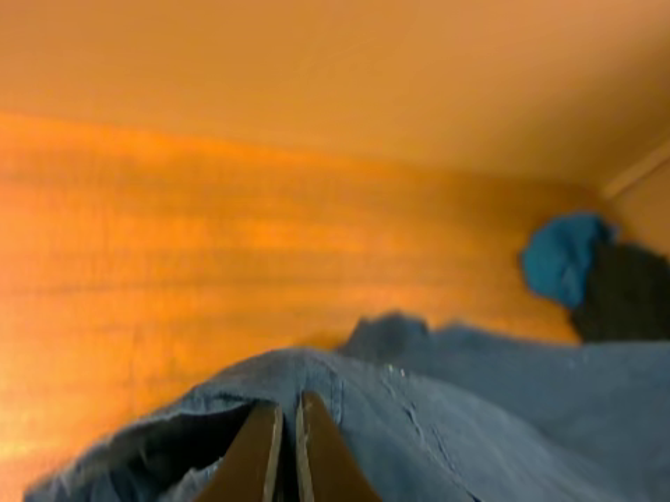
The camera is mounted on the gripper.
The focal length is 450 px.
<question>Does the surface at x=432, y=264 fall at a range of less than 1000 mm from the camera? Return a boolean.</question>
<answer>true</answer>
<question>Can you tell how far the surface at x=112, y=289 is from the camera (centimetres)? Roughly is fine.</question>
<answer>42 cm</answer>
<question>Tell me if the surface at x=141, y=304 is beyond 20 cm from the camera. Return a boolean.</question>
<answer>true</answer>
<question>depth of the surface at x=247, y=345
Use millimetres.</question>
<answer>448 mm</answer>
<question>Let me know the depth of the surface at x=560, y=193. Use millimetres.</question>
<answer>918 mm</answer>
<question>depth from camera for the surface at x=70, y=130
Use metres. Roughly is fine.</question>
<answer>0.51 m</answer>
